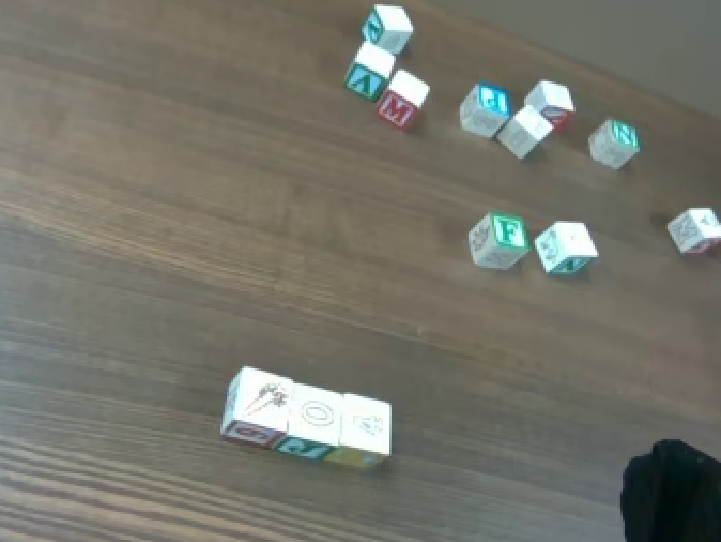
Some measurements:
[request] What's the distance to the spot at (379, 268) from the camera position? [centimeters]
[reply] 48.6 cm or so.
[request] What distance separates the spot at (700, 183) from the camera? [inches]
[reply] Close to 28.1 in.
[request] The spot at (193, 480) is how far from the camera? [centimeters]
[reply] About 36.3 cm.
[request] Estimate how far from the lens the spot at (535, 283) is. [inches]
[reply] 21.4 in.
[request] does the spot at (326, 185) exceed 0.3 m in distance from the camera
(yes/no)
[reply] Yes
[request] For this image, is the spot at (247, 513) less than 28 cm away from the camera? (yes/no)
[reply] No
